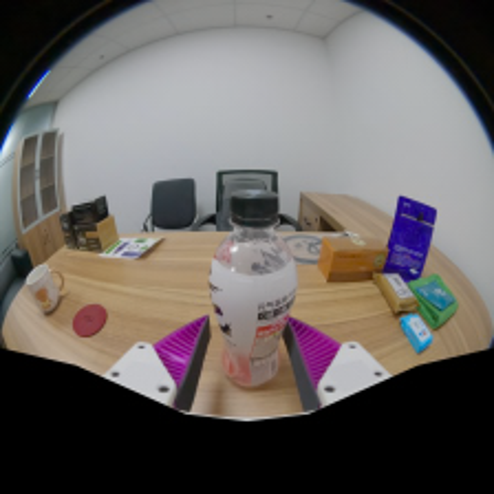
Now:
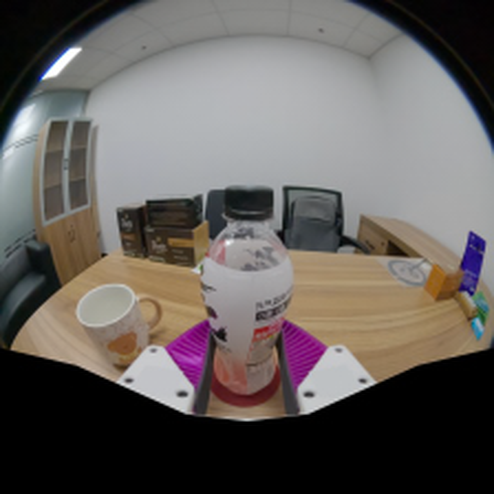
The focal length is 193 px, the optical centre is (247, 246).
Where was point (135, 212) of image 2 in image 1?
[68, 215]
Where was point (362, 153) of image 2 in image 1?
[308, 131]
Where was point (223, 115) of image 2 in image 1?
[167, 110]
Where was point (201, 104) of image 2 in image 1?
[148, 102]
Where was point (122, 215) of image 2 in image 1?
[62, 218]
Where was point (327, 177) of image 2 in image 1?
[269, 158]
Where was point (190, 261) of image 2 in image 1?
[99, 247]
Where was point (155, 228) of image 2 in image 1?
[78, 225]
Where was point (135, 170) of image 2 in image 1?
[95, 171]
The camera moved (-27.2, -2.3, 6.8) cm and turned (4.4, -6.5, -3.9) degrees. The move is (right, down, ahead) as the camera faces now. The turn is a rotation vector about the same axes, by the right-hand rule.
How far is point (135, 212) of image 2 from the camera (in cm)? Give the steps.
In image 1: (68, 215)
Lens distortion: too large to triangulate
Depth by eye ≈ 44.1 cm
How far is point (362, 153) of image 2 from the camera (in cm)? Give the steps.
In image 1: (308, 131)
Lens distortion: too large to triangulate
Depth by eye ≈ 133.1 cm
